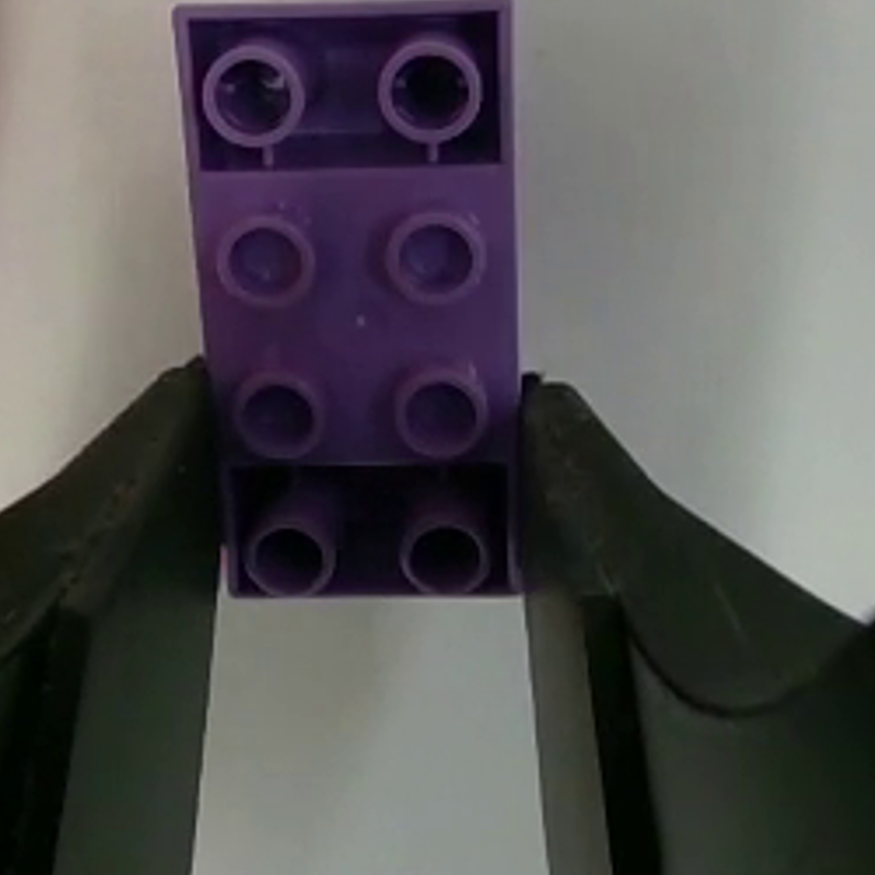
A ruler laid along the purple lego would read about 6.0 cm.
